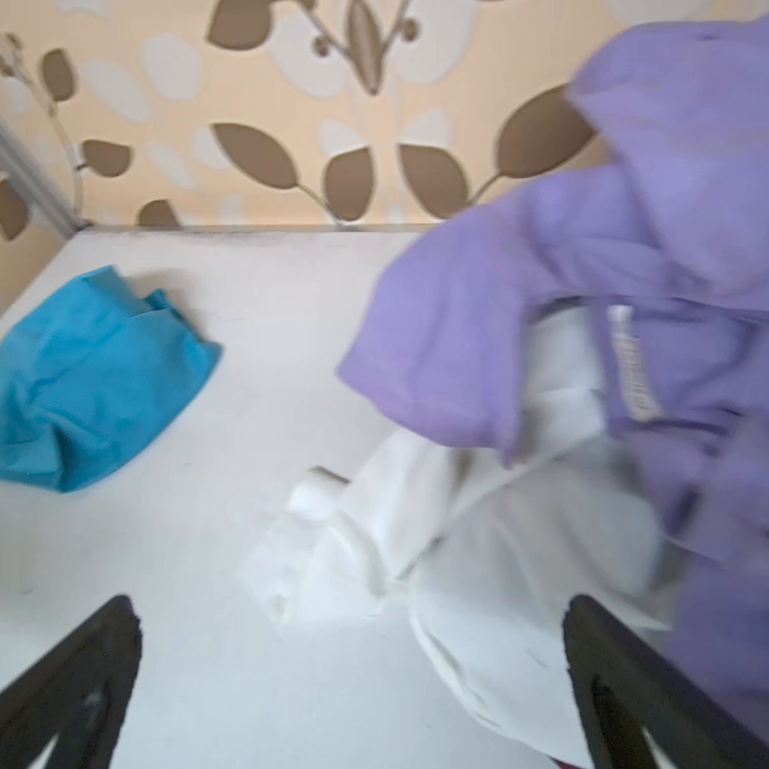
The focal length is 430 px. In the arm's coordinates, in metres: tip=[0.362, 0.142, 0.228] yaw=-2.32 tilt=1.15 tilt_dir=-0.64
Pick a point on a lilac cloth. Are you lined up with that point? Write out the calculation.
Lilac cloth: pixel (762, 220)
Going straight down, the gripper lands at: (431, 694)
Gap right in the image: about 0.160 m
Gap up in the image: about 0.129 m
Image right, in the arm's axes = (cos(yaw), sin(yaw)) = (cos(-2.32), sin(-2.32)) = (-0.681, -0.732)
Image up, in the arm's axes = (-sin(yaw), cos(yaw)) = (0.732, -0.681)
Move = gap right * image right + gap up * image up = 0.160 * (-0.681, -0.732) + 0.129 * (0.732, -0.681) = (-0.015, -0.205) m
Goal = tip + move = (0.362, 0.142) + (-0.015, -0.205) = (0.347, -0.063) m
Length of the move = sqrt((-0.015)^2 + (-0.205)^2) = 0.206 m
Lined up (within 0.02 m)? 0.206 >= 0.02, so no
